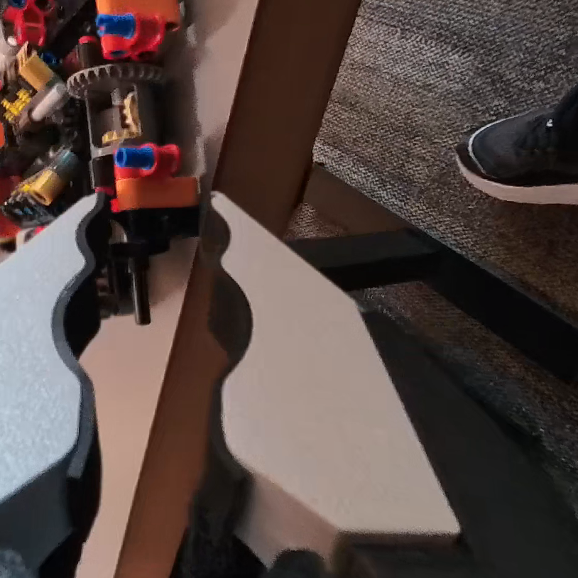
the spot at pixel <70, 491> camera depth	0.068 m.
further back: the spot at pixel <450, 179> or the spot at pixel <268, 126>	The spot at pixel <450, 179>.
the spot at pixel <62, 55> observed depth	0.161 m.
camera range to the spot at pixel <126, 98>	0.142 m.
